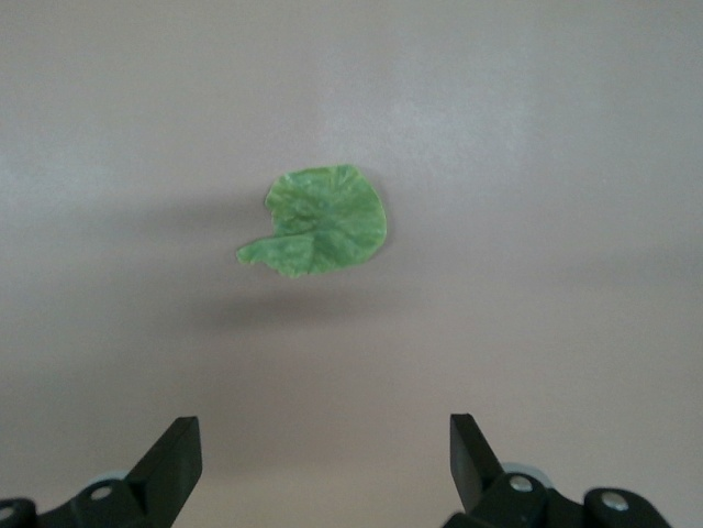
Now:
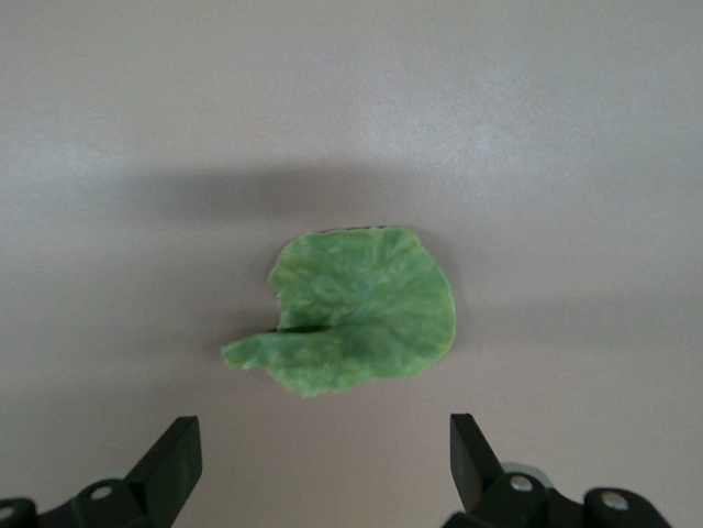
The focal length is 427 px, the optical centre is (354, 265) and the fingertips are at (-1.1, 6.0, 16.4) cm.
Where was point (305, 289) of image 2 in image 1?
[289, 208]
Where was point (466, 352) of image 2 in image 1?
[395, 246]
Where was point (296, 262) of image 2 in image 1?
[282, 190]
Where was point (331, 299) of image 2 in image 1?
[306, 214]
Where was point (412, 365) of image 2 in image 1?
[360, 254]
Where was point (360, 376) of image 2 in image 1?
[328, 265]
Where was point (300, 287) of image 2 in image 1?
[286, 207]
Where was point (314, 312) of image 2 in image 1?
[295, 224]
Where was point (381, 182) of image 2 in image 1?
[334, 137]
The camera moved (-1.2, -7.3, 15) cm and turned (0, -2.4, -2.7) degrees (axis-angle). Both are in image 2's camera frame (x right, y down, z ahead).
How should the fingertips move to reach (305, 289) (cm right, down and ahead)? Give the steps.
Match in image 1: (289, 208)
Lens distortion: small
Without the rotation = (289, 208) rotated by (0, 2.4, 2.7) degrees = (310, 206)
Parallax in y = 206 − 289 = -83 px
Pixels from centre = 206 − 265 = -59 px
Depth = (focal length × move down − pixels from centre × move ahead) / parallax = (427 × (-7.3) − (-59) × 15) / (-83) = (-3117.1 − (-885)) / (-83) = -2232.1 / (-83) = 26.9 cm
Right of the camera = (x − centre x) × depth / focal length = (305 − 354) × 26.9 / 427 = -3.1 cm
Down from the camera = (y − centre y) × depth / focal length = (289 − 265) × 26.9 / 427 = 1.5 cm
Offset = (right, down, depth) − fingertips = (-3.1, 1.5, 26.9) − (-1.1, 6.0, 16.4) = (-2.0, -4.5, 10.5) cm
Would closing now pinch that exact spot? no
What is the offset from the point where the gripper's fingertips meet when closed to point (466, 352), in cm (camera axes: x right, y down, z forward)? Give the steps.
Match in image 1: (395, 246)
Lens distortion: small
Without the rotation = (395, 246) rotated by (0, 2.4, 2.7) degrees = (414, 248)
Parallax in y = 248 − 352 = -104 px
Pixels from centre = 248 − 265 = -17 px
Depth = (focal length × move down − pixels from centre × move ahead) / parallax = (427 × (-7.3) − (-17) × 15) / (-104) = (-3117.1 − (-255)) / (-104) = -2862.1 / (-104) = 27.5 cm
Right of the camera = (x − centre x) × depth / focal length = (466 − 354) × 27.5 / 427 = 7.2 cm
Down from the camera = (y − centre y) × depth / focal length = (352 − 265) × 27.5 / 427 = 5.6 cm
Offset = (right, down, depth) − fingertips = (7.2, 5.6, 27.5) − (-1.1, 6.0, 16.4) = (8.3, -0.4, 11.1) cm
Would closing now pinch that exact spot? no
